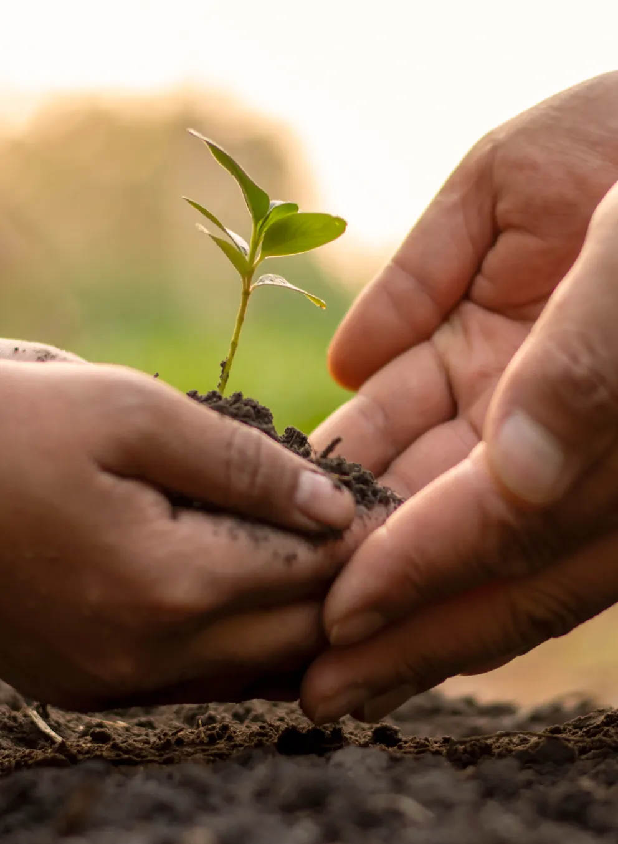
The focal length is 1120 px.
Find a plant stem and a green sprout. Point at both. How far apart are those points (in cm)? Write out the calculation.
Plant stem: pixel (235, 333), depth ≈ 26.2 cm
Green sprout: pixel (263, 240), depth ≈ 25.9 cm
Gap across the image ≈ 2.2 cm
Depth gap = 26.2 - 25.9 = 0.3 cm
Distance = √(gap across the image² + depth gap²) = √(2.2² + 0.3²) = 2.2 cm
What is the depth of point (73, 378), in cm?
20.6
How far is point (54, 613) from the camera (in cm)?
20.6
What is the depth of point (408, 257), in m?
0.337
